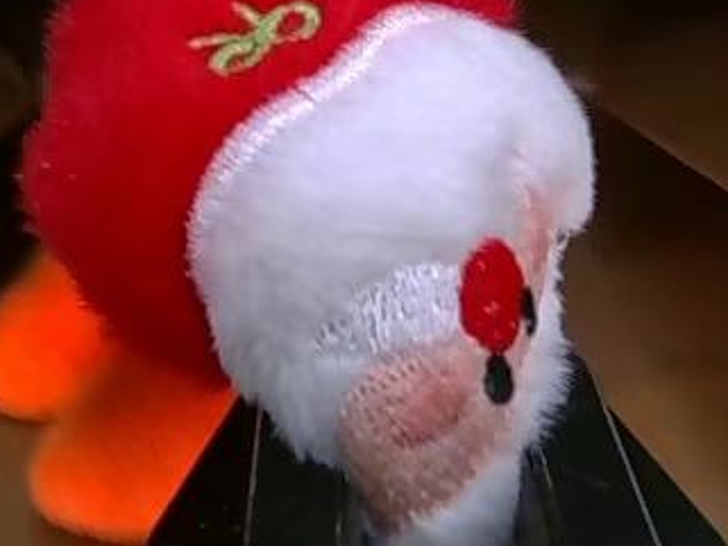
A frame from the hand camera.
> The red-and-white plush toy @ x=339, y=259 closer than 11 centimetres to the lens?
yep
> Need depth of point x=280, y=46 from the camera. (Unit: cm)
7.1 centimetres
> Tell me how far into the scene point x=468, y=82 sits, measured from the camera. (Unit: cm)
6.9 centimetres
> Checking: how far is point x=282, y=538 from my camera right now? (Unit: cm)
6.0 centimetres
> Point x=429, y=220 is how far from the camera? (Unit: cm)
6.2 centimetres
